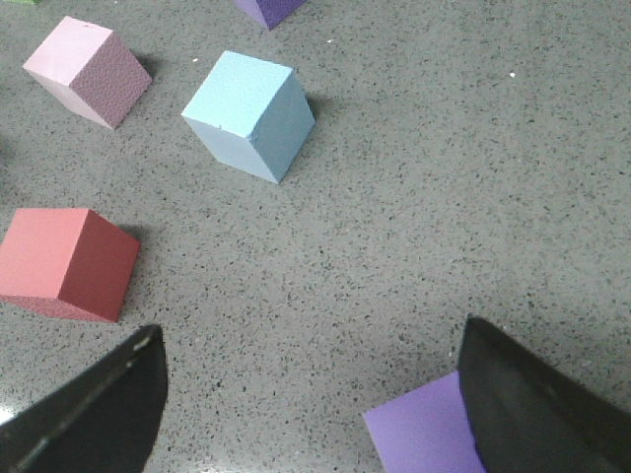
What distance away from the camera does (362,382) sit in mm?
289

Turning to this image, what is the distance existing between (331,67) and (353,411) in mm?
264

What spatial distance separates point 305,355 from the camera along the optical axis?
0.998 feet

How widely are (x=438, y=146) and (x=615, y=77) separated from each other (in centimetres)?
12.5

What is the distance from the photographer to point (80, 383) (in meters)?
0.087

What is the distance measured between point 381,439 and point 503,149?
0.208m

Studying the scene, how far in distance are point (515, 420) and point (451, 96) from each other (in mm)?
305

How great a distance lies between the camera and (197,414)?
0.306 metres

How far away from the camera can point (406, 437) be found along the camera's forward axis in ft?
0.706

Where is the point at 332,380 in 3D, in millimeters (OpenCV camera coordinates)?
(12, 94, 294)

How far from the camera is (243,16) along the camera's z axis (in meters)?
0.452

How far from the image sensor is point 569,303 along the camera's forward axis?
10.97 inches

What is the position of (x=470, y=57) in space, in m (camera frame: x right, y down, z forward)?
(0.119, -0.126, 0.368)

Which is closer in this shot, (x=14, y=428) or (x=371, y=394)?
(x=14, y=428)

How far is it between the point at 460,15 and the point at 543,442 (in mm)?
376

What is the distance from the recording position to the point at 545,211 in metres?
0.304

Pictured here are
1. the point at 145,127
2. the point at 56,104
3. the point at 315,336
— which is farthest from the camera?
the point at 56,104

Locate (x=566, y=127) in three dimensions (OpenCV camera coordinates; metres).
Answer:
(0.168, -0.065, 0.324)

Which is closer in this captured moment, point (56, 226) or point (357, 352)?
point (357, 352)

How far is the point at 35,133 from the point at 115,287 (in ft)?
0.679

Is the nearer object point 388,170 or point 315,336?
point 315,336

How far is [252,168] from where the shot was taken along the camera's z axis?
358mm

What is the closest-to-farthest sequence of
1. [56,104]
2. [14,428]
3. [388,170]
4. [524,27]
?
[14,428]
[388,170]
[524,27]
[56,104]
